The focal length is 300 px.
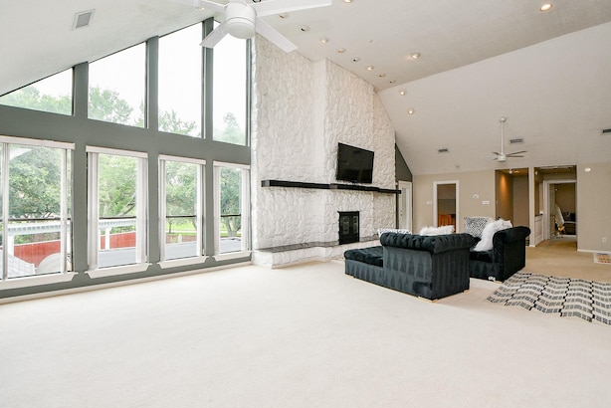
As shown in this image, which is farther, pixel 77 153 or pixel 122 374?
pixel 77 153

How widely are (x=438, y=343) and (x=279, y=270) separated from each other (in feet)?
11.5

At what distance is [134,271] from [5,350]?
2188mm

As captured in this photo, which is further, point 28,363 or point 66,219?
point 66,219

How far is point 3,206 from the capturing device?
376 centimetres

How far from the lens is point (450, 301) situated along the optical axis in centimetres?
375

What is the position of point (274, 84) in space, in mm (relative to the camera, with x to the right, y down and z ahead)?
(-647, -2493, 6293)

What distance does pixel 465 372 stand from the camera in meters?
2.11

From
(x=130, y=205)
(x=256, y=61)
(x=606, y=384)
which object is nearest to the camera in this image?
(x=606, y=384)

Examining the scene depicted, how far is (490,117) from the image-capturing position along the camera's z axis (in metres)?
7.72

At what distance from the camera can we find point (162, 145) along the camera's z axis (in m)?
5.05

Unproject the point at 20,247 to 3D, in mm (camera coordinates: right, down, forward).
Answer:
(-3660, 556, 3944)

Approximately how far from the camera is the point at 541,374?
207 cm

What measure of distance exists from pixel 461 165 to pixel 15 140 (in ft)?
34.6

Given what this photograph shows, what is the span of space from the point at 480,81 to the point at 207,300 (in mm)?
7399

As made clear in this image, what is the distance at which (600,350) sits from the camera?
7.88ft

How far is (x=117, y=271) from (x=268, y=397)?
3.71 m

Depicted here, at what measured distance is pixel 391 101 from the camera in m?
8.70

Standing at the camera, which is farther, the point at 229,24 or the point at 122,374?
the point at 229,24

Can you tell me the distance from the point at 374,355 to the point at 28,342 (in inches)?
117

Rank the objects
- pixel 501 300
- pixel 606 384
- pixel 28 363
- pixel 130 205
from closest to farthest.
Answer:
pixel 606 384 < pixel 28 363 < pixel 501 300 < pixel 130 205

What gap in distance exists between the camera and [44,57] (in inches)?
148

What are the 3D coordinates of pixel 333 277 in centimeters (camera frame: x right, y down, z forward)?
(48, 122, 505)
